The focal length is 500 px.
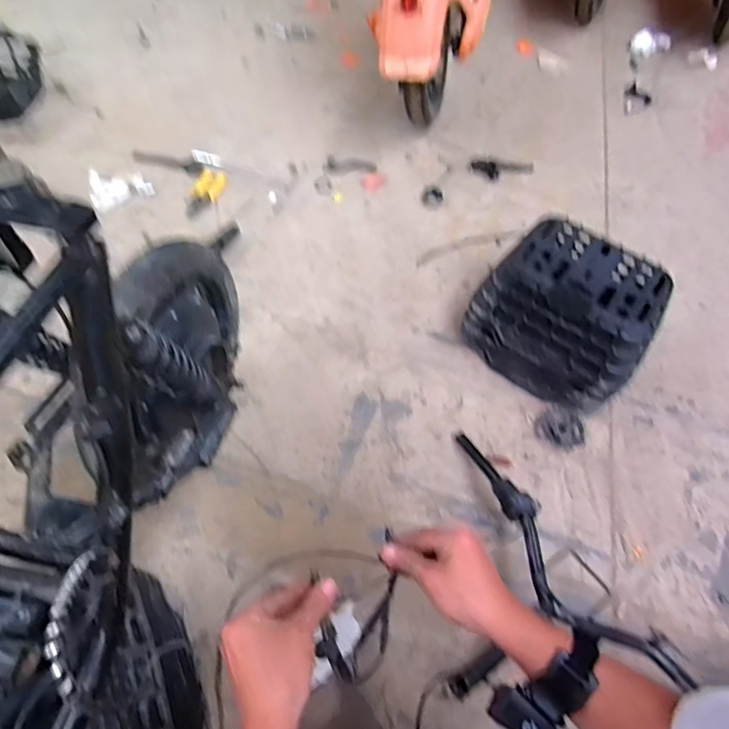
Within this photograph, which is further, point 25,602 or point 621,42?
point 621,42

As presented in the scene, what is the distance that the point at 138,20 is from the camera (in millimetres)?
1594

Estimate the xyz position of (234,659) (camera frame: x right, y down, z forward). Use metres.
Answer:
(-0.100, 0.229, 0.382)

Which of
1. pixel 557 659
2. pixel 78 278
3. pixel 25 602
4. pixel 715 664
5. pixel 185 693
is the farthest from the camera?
pixel 715 664

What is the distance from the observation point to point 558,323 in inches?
33.94

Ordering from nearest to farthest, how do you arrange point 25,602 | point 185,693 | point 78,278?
1. point 78,278
2. point 25,602
3. point 185,693

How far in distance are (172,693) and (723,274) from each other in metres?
1.357

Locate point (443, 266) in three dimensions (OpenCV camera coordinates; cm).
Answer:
(18.0, -22.2, 114.3)

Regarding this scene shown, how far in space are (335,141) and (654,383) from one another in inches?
38.62

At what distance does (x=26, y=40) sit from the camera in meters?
1.357

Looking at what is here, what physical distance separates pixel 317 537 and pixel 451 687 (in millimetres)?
293

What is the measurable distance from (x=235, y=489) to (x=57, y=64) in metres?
1.379

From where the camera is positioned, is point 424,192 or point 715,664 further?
point 424,192

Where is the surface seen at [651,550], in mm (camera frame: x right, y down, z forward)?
(486, 315, 834)

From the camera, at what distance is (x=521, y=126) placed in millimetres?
1392

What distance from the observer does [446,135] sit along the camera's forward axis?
138.2cm

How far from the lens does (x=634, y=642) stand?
25.79 inches

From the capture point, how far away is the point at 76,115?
1.368 m

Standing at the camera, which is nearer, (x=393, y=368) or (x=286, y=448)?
(x=286, y=448)

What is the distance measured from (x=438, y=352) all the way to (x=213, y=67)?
1.142 m

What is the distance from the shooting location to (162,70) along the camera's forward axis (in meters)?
1.476

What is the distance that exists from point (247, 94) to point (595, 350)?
1.186 metres

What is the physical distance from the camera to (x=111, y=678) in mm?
547
